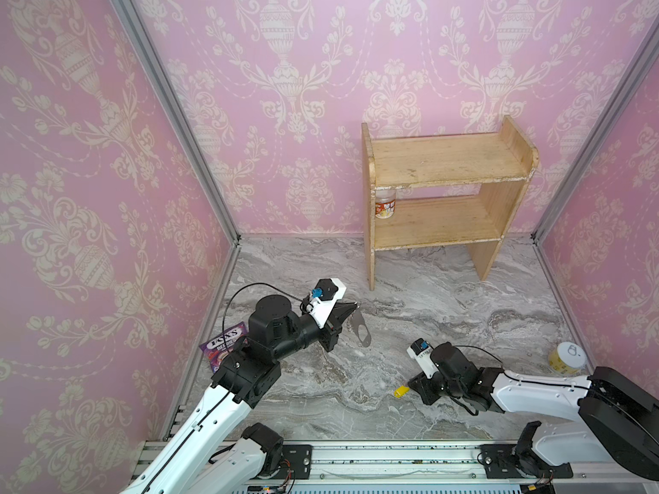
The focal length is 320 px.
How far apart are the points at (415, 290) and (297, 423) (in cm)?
53.3
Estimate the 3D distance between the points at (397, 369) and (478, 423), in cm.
24.3
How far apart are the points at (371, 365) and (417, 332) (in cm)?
17.4
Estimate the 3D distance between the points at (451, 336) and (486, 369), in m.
0.289
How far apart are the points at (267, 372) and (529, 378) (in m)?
0.457
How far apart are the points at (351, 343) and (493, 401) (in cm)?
44.7
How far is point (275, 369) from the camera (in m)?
0.518
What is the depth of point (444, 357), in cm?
68.3
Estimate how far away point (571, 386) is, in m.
0.494
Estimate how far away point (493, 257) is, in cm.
100.5
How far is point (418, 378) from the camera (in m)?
0.793
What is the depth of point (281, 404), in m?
0.837
